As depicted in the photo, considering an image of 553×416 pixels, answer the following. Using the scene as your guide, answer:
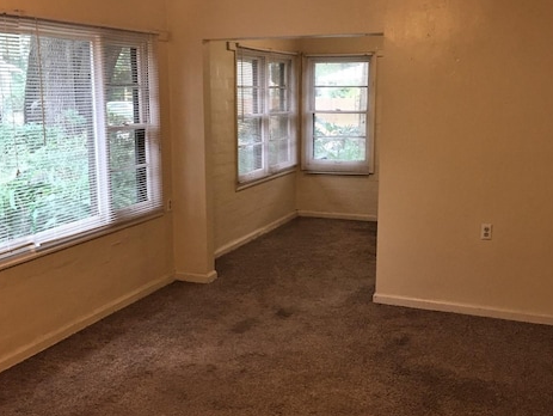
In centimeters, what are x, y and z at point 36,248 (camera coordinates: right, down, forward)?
(-141, 24, 363)

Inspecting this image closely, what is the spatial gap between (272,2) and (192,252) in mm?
2052

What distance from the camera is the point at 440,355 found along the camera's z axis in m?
3.62

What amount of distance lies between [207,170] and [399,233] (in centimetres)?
160

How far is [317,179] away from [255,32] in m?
3.38

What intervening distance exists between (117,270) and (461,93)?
268 centimetres

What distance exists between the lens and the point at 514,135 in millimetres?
4000

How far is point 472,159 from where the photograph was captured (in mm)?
4119

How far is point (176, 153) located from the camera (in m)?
4.92

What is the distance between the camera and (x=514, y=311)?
4.18m

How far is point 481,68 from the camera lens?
400 centimetres

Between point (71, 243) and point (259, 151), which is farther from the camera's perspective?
point (259, 151)

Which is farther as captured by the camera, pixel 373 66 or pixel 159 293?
pixel 373 66

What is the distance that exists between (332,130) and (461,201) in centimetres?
360

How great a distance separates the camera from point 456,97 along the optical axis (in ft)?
13.4

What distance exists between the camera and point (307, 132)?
25.1ft

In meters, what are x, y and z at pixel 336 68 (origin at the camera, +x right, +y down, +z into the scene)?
(0.73, -1.69, 7.45)

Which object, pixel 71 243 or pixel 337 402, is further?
pixel 71 243

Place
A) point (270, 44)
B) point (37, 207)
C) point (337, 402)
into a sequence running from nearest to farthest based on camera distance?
point (337, 402) < point (37, 207) < point (270, 44)

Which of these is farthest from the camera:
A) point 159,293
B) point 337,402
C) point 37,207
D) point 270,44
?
point 270,44

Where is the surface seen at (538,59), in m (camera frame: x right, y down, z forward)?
(1.65, -0.94, 3.87)

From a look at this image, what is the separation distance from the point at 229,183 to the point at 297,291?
1669mm

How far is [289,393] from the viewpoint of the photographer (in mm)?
3171
